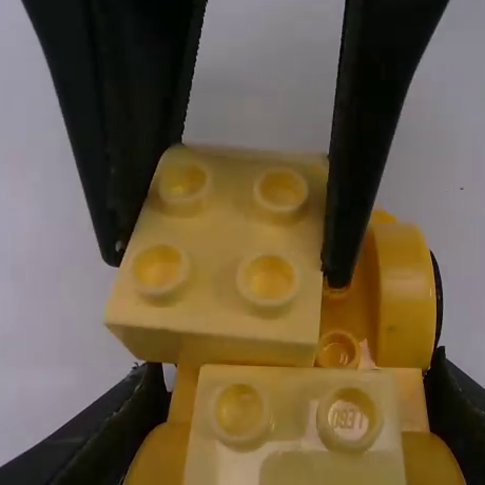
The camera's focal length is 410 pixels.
Test item: indicate whether the brick at column 227, row 254 is located left or right of the gripper. Reply in plain English. -> Left, that's it.
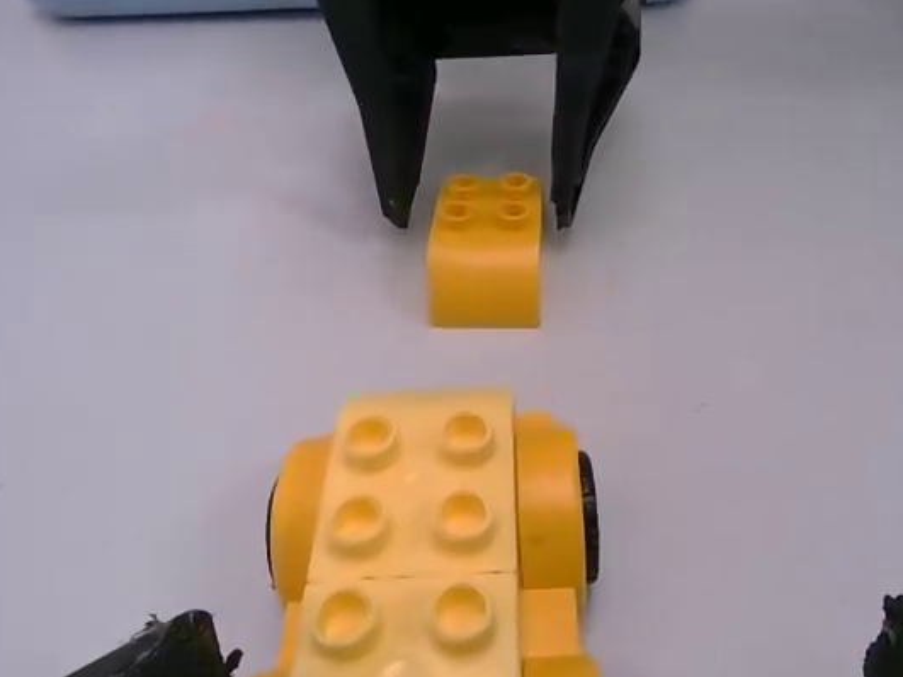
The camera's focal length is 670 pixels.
Test item: indicate whether the small block at column 485, row 267 is located left or right of the gripper. Reply in plain English. -> Left, that's it.
